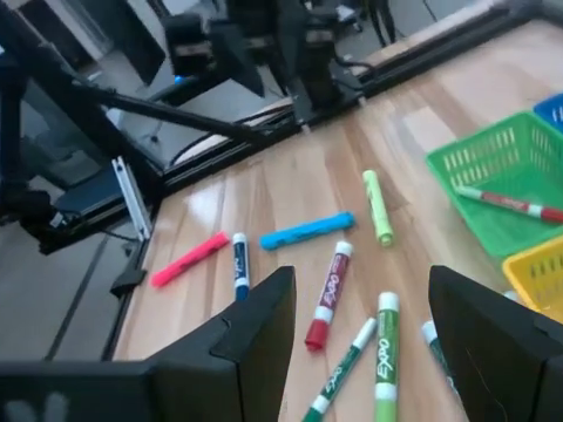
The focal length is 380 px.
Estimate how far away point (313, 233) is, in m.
0.453
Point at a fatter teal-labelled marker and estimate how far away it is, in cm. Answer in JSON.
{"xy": [329, 397], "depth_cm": 30.7}
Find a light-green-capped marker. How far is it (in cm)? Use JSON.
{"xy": [384, 230], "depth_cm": 39.9}
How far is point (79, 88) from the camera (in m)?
0.576
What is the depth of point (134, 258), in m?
0.607
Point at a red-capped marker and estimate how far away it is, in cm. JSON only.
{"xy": [316, 339], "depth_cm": 34.3}
